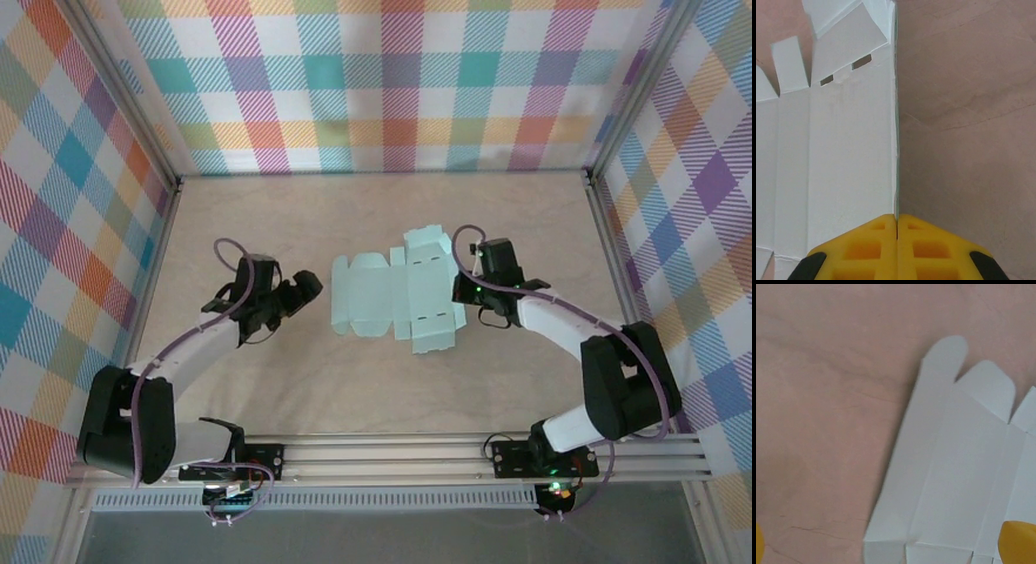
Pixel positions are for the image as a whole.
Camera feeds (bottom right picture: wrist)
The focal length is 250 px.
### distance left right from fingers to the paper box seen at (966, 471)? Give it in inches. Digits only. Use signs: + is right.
+3.4

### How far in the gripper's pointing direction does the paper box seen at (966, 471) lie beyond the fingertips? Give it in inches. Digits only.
5.6

